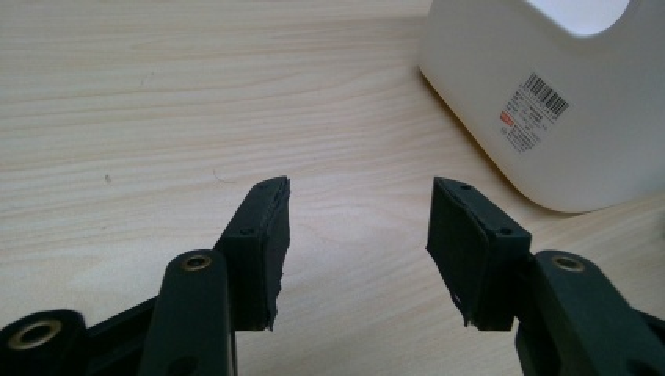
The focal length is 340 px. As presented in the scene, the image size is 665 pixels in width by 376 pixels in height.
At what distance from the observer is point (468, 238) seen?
0.267ft

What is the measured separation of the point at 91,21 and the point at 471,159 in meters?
0.285

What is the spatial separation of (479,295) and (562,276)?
18mm

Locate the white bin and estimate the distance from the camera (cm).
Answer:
(501,86), 18.1 cm

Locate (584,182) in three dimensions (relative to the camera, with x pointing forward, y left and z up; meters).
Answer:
(0.164, -0.123, 0.002)

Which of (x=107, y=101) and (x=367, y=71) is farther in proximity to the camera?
(x=367, y=71)

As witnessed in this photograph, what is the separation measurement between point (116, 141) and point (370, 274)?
0.151m

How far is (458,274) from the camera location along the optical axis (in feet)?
0.281

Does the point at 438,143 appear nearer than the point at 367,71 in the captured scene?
Yes

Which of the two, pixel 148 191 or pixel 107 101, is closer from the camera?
pixel 148 191

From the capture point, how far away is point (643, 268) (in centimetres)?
18.2

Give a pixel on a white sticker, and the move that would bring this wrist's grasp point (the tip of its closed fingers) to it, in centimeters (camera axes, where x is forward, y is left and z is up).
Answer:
[534,110], offset (5.3, -8.9, 4.4)

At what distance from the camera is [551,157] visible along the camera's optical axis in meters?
0.165

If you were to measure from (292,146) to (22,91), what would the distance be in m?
0.159

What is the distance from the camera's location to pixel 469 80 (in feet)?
0.661

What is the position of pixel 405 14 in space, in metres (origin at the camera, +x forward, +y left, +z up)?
(0.322, -0.071, 0.165)

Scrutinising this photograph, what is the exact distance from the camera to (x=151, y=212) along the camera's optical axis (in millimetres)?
160

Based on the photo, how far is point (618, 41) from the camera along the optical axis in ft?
0.417

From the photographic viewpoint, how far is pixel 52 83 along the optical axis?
202 mm
